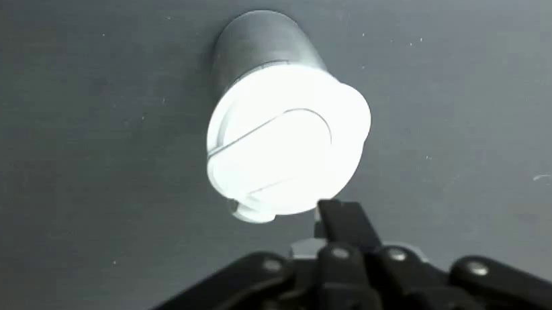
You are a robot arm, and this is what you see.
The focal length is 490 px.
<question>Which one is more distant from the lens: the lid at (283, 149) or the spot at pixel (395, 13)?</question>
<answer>the spot at pixel (395, 13)</answer>
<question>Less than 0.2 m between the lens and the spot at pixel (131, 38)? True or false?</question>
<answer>false</answer>
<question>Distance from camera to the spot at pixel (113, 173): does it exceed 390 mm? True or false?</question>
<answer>true</answer>
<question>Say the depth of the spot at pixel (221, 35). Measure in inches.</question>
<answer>18.4 in</answer>
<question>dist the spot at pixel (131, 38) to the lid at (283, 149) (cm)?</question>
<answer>27.7 cm</answer>
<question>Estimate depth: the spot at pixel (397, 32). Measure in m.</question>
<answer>0.498 m</answer>
